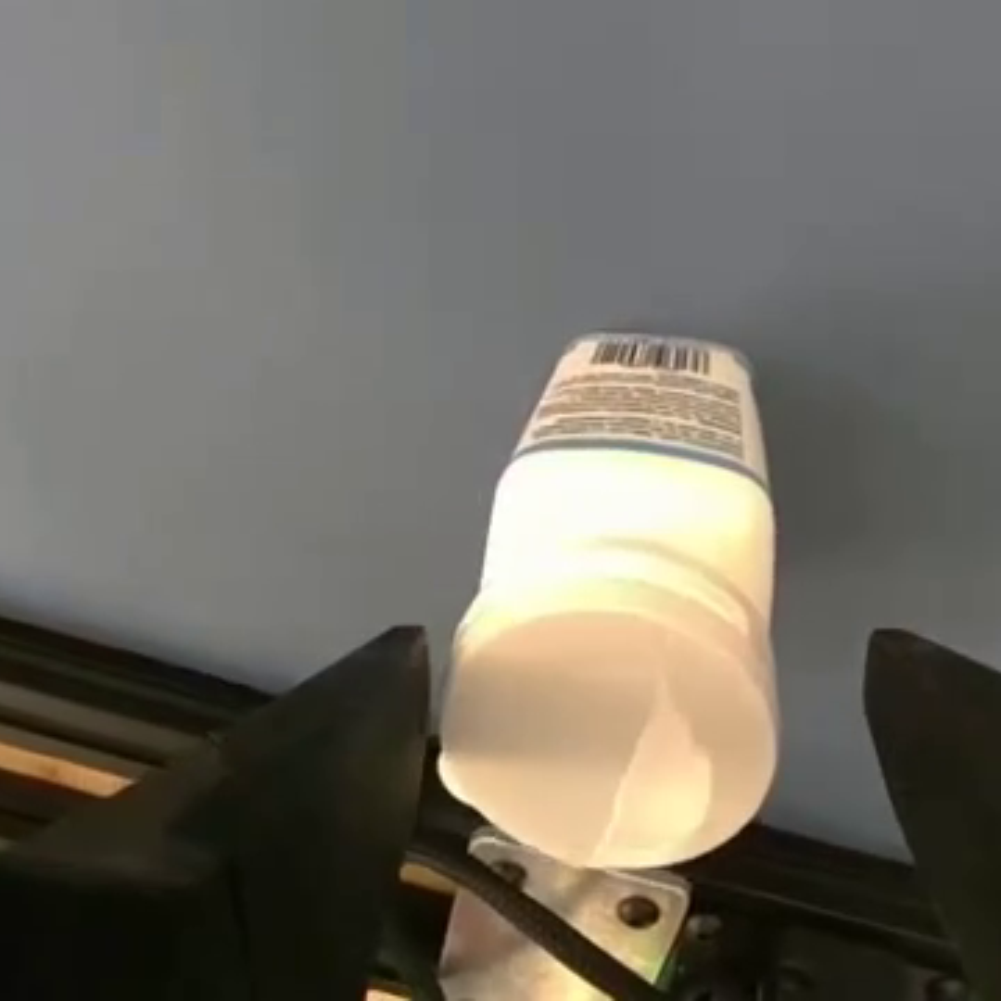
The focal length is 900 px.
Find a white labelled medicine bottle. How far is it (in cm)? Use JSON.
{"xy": [618, 627], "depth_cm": 9.4}
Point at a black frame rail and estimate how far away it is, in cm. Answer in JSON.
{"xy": [9, 699], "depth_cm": 21.5}
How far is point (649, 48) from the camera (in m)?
0.14
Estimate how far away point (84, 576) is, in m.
0.21
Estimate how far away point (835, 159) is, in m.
0.15
